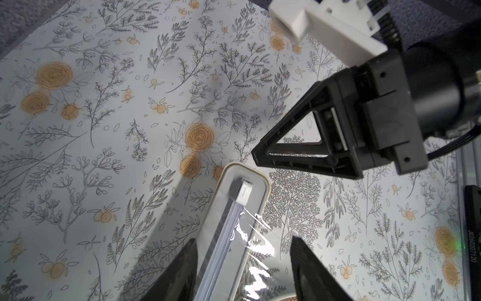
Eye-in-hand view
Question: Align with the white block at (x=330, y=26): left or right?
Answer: Right.

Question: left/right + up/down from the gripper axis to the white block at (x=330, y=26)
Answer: 6 centimeters to the right, 11 centimeters up.

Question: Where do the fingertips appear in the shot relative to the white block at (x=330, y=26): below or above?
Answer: Below.

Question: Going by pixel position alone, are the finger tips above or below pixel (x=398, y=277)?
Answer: Above.

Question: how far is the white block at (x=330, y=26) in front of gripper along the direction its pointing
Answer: 8 centimeters.

